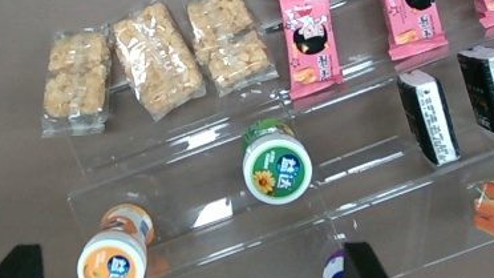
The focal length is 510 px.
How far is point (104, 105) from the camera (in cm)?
52.8
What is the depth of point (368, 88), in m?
0.572
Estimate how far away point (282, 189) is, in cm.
41.8
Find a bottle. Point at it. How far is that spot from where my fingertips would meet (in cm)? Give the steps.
Where the fingertips would meet: at (198, 248), depth ~ 15.5 cm
Bottle: at (113, 258), depth ~ 41.8 cm
Ahead = object depth - fingertip depth = 41.8 - 15.5 = 26.3 cm
Right of the fingertips ~ -8.6 cm
Down from the fingertips ~ 9.9 cm
Total distance = sqrt(ahead**2 + right**2 + down**2) = sqrt(26.3**2 + (-8.6)**2 + 9.9**2) = 29.4 cm
